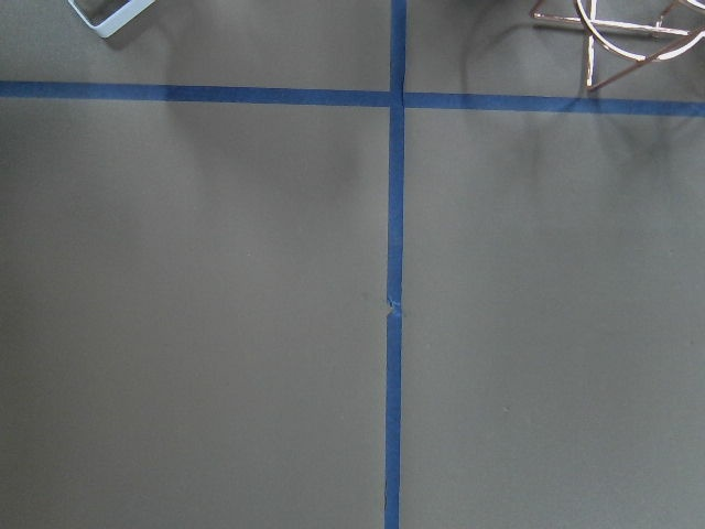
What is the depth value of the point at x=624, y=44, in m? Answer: 0.341 metres.
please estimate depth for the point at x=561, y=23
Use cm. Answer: 33.7 centimetres.
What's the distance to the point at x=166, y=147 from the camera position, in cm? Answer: 32.5 centimetres.
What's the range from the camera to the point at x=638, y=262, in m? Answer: 0.349 metres.
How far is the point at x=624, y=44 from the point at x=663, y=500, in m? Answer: 0.316 metres.
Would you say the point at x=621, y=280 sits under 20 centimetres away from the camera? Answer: No.
